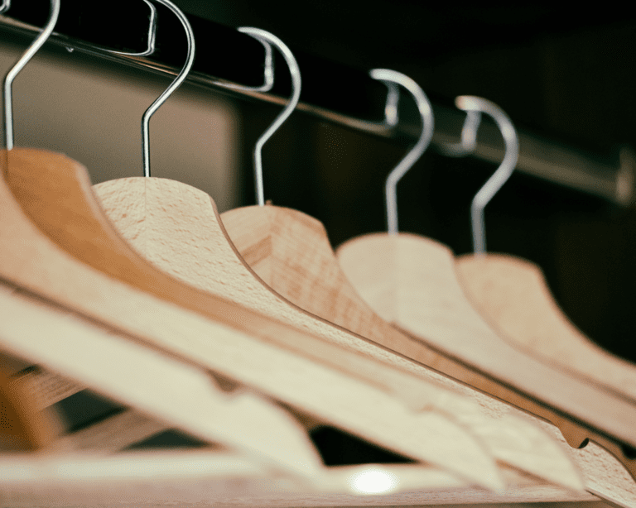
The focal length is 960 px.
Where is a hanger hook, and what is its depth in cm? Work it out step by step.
Position in the image: (285, 111)
Endpoints: (262, 205), (278, 38)
Size in the image = sqrt((278 - 262)^2 + (205 - 38)^2) = 168 px
Physical size ≈ 7.2 cm
Distance from the camera = focal length * physical size / size in the image = 960 * 7.2 / 168 = 41.1 cm
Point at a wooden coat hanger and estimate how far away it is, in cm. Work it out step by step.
Position in the image: (224, 274)
Endpoints: (111, 181), (551, 479)
Size in the image = sqrt((551 - 111)^2 + (479 - 181)^2) = 531 px
Physical size ≈ 18.4 cm
Distance from the camera = focal length * physical size / size in the image = 960 * 18.4 / 531 = 33.3 cm
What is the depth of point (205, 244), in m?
0.332
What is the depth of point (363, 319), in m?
0.369
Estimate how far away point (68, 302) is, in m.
0.291
